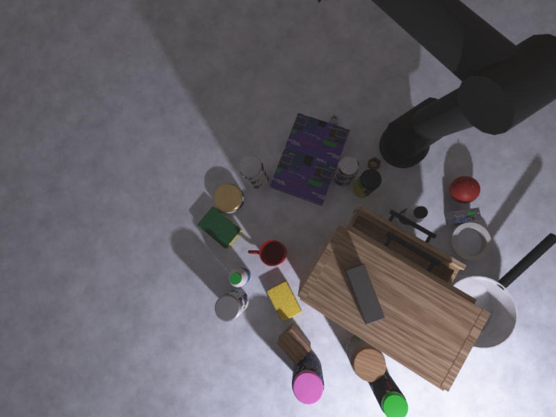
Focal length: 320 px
Which is at less depth: the book at [309, 158] or the bottle at [413, 214]? -> the bottle
I need the actual distance from the book at [309, 158] to the jar at [389, 397], not the on-screen one. Report lengths in meters. -> 0.622 m
Estimate how far from the lens the jar at [389, 397] is. Report lengths in meters. -> 0.706 m
Seen from the camera, which is farther off, pixel [491, 288] or pixel [418, 19]? -> pixel [491, 288]
At what distance from the camera does the mug at [271, 253] appear in meters? -> 0.916 m
Between the mug at [271, 253] and the bottle at [413, 214], what's the distance in meters? -> 0.394 m
Distance of pixel [28, 221] relative to pixel [460, 210] in meters? -> 1.269 m
Estimate the camera's range to pixel [176, 313]. Report lengths in meters. -> 0.919 m
